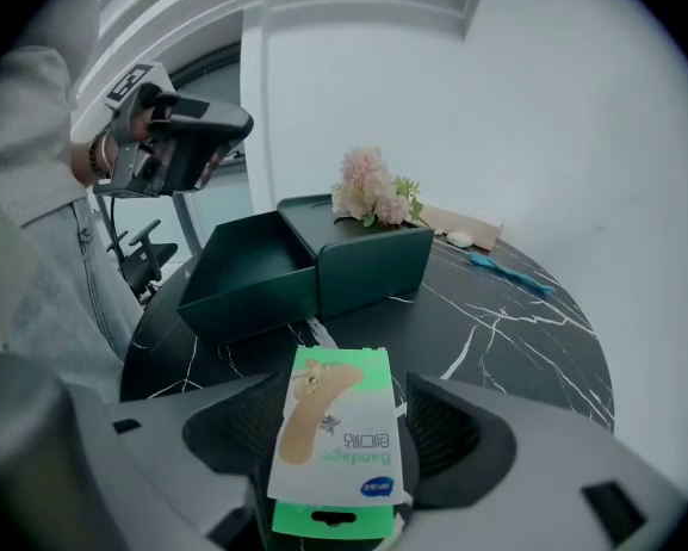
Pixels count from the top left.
Prompt: The spot at x=233, y=160 to the spot at x=202, y=315, how far, in inches?
Response: 53.7

Prompt: The spot at x=488, y=352 to the spot at x=316, y=366, how far, in inches?
Response: 6.6

Prompt: The spot at x=235, y=223 to the spot at x=351, y=147, how far, in inches?
Response: 28.3

